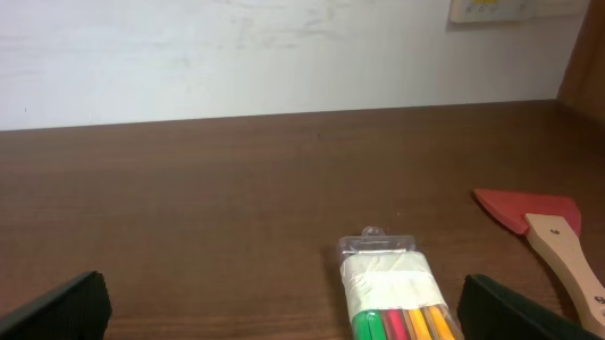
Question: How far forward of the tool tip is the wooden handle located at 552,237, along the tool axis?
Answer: About 19.8 cm.

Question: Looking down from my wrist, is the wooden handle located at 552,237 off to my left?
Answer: No.

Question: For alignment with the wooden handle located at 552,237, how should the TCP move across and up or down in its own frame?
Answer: 24.3 cm right and 13.2 cm down.

